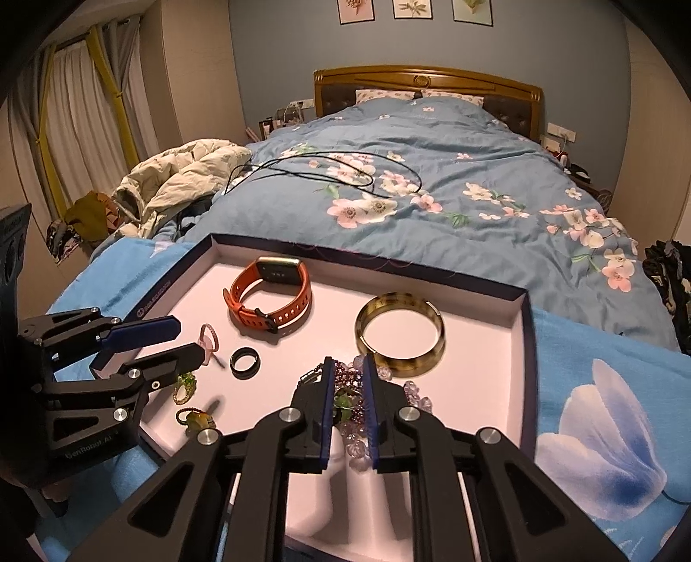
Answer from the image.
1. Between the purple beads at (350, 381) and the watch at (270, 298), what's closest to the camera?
purple beads
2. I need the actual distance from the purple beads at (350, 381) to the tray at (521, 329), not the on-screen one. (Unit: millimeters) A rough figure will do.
123
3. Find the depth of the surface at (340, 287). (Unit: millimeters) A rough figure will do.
218
